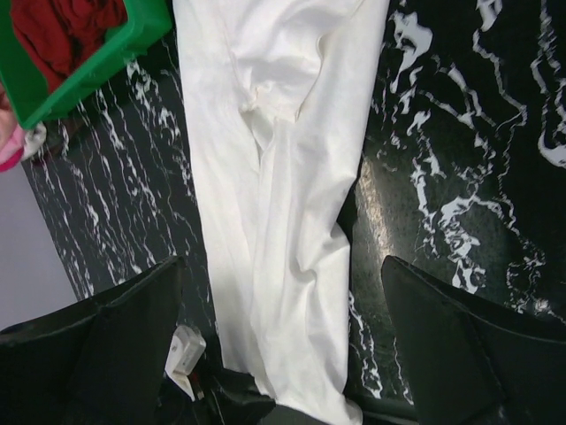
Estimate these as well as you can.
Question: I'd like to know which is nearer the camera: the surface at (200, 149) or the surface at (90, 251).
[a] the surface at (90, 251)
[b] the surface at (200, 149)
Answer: b

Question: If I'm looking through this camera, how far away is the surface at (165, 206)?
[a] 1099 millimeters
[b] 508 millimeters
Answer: b

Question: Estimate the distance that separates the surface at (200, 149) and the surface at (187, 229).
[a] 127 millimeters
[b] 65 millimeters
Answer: a

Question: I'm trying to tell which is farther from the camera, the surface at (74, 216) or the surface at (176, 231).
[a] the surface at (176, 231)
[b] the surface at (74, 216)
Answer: b

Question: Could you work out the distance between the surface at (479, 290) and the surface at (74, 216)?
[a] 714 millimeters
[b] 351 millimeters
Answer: a

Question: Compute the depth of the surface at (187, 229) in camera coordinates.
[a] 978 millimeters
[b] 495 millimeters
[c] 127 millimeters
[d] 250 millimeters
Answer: b

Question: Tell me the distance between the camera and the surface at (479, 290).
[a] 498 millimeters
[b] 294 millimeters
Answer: b

